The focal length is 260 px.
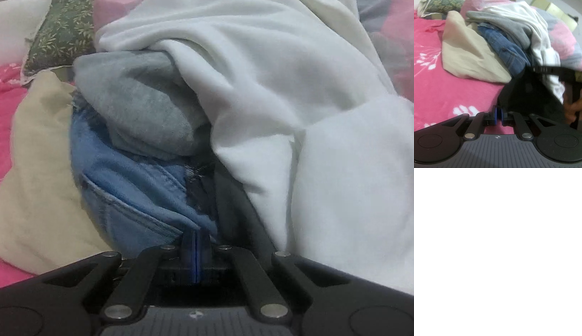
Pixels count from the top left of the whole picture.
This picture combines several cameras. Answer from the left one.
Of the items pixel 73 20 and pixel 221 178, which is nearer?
pixel 221 178

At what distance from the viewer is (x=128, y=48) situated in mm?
155

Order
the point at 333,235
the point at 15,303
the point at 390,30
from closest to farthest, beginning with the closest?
the point at 15,303 → the point at 333,235 → the point at 390,30

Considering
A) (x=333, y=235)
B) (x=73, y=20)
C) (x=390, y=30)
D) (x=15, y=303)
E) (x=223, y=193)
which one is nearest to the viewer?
(x=15, y=303)

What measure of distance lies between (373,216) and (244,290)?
0.359 feet

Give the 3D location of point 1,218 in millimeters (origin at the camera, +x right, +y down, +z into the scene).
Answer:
(-157, 39, 159)

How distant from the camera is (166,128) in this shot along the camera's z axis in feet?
0.51

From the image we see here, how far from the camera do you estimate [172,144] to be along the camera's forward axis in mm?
156

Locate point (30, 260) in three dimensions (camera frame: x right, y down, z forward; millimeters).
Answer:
(-126, 67, 154)

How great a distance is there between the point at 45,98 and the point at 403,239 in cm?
35.1

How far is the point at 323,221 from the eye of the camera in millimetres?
126

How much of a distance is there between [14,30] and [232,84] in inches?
28.43

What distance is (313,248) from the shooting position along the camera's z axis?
12.1cm

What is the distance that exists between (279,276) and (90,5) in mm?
625

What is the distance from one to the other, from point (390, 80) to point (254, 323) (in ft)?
0.83

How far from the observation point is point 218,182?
0.15 m

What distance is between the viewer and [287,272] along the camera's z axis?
7.4 centimetres

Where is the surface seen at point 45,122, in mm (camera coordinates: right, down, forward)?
(-154, -45, 221)

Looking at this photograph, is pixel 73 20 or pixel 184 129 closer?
pixel 184 129

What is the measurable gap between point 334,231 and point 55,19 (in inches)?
23.87

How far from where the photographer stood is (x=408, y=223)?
146 millimetres

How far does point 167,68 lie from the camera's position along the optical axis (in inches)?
5.58

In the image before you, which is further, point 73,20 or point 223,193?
point 73,20
